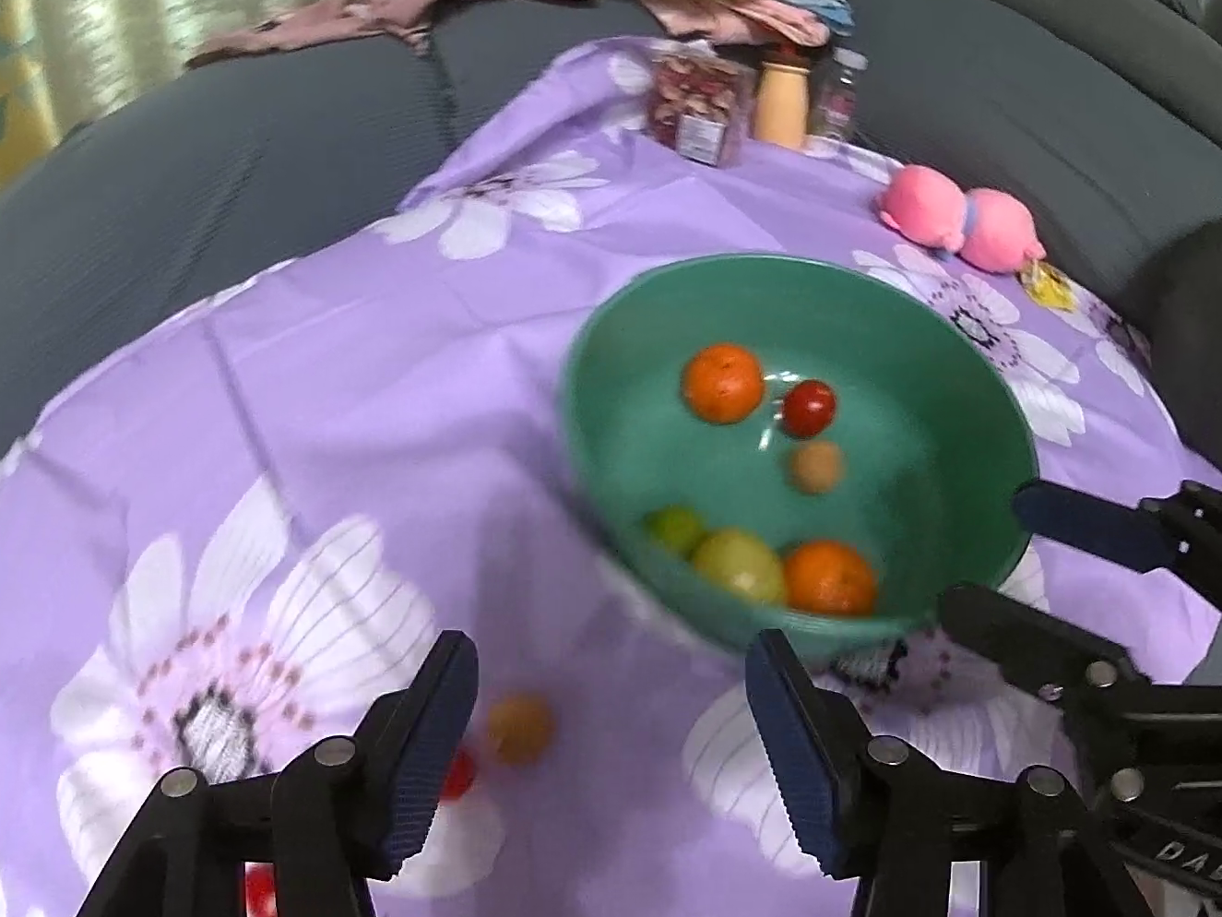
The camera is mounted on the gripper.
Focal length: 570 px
Q1. If the picture stays fixed, which way must the frame move to put the green bowl seen at (x=931, y=433) in the centre, left or right?
A1. right

Q2. With a dark bar growing down from the image's top, would the pink toy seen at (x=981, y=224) stay uncovered longer than the red tomato seen at (x=807, y=408)?
A2. no

Q3. In a y-up frame laid over the photo, is the y component of the offset vector from the orange seen at (x=720, y=378) toward the pink toy positive or negative?
A3. positive

Q4. If this image were projected onto a thin translucent screen, which side of the pink toy would the orange seen at (x=720, y=378) seem to be on, right or left, to someone standing beside the projector?
A4. left

Q5. Which side edge of the frame is the pink toy farthest from: left or right?
A5. left

Q6. Hit the purple flowered cloth seen at (x=239, y=532) sideways toward the nearest side edge of the frame. Which way is that, left or right?
A6. left

